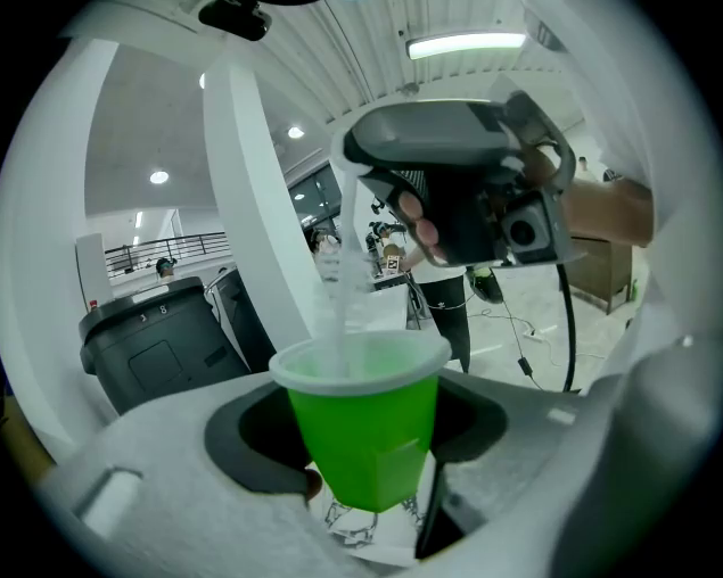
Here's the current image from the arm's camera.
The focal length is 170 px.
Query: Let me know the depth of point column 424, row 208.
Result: 9.5 centimeters
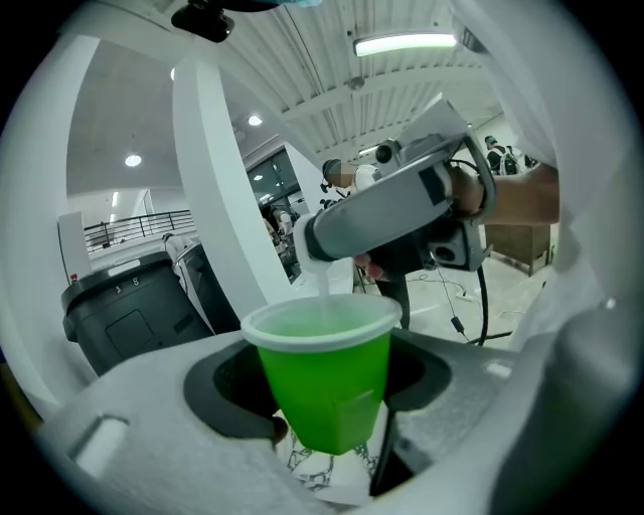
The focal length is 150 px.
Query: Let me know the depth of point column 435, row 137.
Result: 8.0 centimeters
